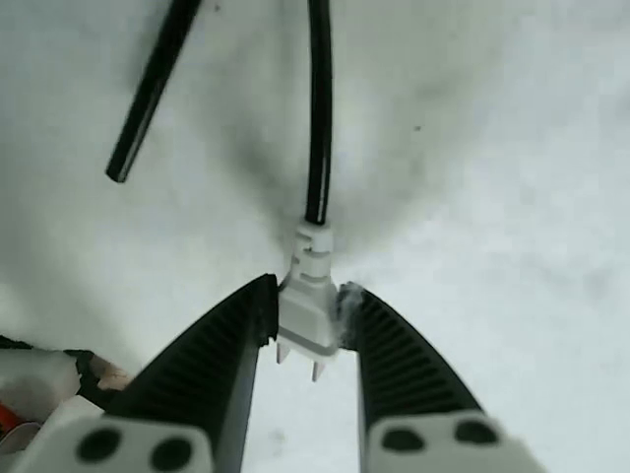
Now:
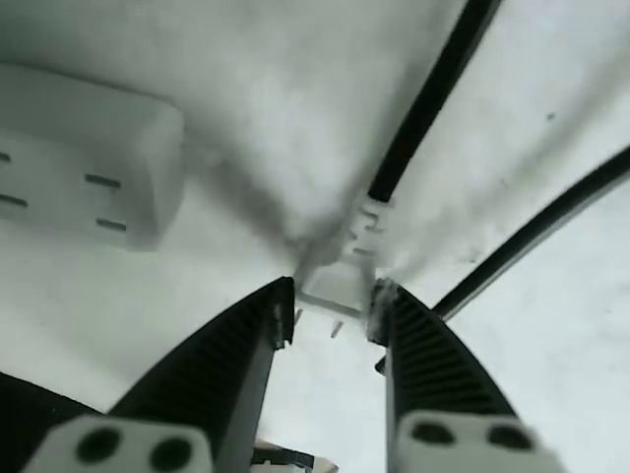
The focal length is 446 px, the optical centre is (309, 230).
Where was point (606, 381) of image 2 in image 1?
[450, 280]
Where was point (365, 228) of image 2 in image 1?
moved
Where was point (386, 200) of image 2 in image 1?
moved
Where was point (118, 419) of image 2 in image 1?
on the gripper
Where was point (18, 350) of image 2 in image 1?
out of view
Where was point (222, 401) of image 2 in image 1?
on the gripper
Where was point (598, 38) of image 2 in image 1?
out of view
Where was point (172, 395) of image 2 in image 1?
on the gripper
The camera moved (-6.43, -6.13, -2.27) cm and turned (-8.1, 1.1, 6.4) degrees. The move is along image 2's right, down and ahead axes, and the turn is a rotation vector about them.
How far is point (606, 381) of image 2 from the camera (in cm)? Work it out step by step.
In image 1: (450, 280)
Lens distortion: small
Without the rotation = (450, 280) rotated by (8.1, -1.1, -6.4) degrees = (441, 201)
Parallax in y = 201 - 381 = -180 px
Pixels from centre = 201 - 230 = -29 px
Depth = (focal length * move down - pixels from centre * move ahead) / parallax = (446 * (-6.13) - (-29) * (-2.27)) / (-180) = (-2733.98 - 65.83) / (-180) = -2799.81 / (-180) = 15.6 cm
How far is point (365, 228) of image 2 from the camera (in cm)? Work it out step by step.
In image 1: it moved, so can't triangulate
Depth ~ 11.4 cm
